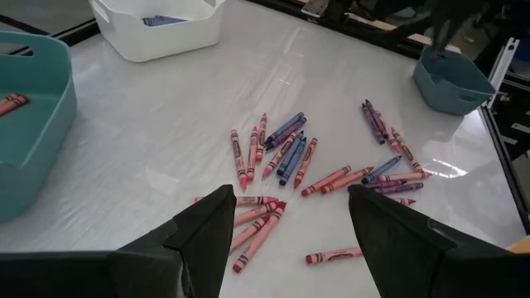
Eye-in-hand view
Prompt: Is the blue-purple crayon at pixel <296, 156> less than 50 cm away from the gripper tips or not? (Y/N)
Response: Y

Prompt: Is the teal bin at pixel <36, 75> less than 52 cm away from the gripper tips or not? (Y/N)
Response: Y

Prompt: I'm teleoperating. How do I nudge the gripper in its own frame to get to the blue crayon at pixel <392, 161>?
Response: right 17.9 cm / down 9.7 cm / forward 27.9 cm

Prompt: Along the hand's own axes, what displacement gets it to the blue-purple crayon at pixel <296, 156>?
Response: right 2.9 cm / down 7.6 cm / forward 24.8 cm

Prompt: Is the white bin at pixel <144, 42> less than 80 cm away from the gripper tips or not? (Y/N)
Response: Y

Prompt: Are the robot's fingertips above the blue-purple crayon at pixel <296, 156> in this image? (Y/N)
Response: N

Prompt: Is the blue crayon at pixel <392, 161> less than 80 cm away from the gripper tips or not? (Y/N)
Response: Y

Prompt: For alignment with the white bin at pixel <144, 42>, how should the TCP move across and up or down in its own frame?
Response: left 21.1 cm / up 7.4 cm

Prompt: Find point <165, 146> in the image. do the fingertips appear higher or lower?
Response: lower

